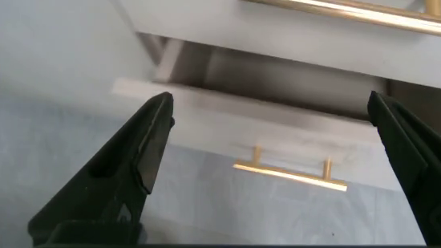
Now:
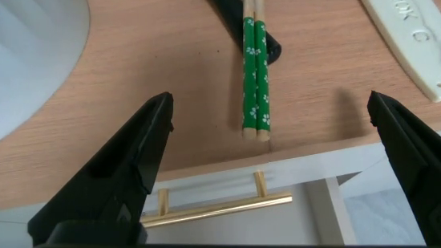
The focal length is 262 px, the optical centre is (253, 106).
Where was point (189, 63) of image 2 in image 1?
out of view
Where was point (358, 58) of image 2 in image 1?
out of view
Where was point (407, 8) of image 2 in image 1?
out of view
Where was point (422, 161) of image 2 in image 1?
on the gripper
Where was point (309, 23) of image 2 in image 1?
out of view
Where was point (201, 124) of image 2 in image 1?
out of view
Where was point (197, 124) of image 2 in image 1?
out of view
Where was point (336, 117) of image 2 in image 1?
out of view
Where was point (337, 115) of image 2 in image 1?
out of view
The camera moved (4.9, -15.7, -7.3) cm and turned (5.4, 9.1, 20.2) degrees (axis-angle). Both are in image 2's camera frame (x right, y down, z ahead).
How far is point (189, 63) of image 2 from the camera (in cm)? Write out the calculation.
In image 1: out of view, so can't triangulate
Depth by eye ≈ 17.5 cm
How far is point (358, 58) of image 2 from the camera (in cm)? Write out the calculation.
In image 1: out of view, so can't triangulate
Depth by eye ≈ 17.6 cm
